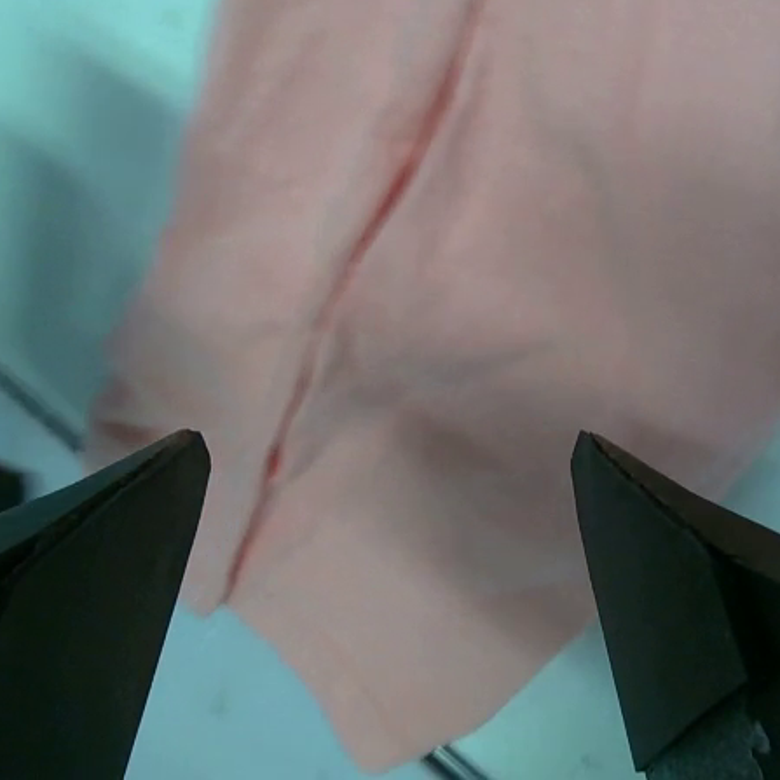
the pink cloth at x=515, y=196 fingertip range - 8 centimetres
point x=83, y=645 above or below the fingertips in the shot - below
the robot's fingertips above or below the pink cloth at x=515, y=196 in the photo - below
